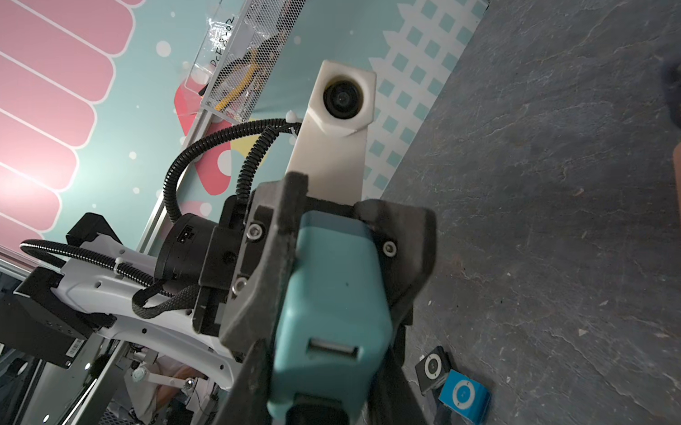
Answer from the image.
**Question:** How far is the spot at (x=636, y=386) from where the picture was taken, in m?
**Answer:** approximately 0.207 m

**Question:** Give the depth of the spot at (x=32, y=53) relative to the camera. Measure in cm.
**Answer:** approximately 55.4 cm

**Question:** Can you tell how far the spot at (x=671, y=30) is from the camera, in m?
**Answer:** approximately 0.274 m

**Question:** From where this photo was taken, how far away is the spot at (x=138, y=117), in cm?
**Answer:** approximately 62.0 cm

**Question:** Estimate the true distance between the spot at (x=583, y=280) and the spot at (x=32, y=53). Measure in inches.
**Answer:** approximately 37.4 in

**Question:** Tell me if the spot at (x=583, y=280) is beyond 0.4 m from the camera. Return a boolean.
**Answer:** false

